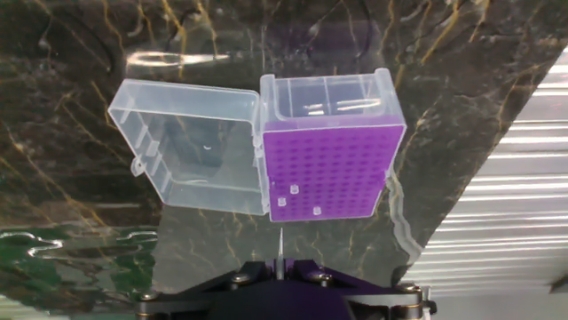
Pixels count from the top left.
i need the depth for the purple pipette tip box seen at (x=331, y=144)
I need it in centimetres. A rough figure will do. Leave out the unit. 23
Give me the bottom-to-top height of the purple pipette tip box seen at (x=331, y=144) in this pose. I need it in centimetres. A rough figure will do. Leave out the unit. 5
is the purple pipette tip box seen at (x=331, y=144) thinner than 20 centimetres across Yes
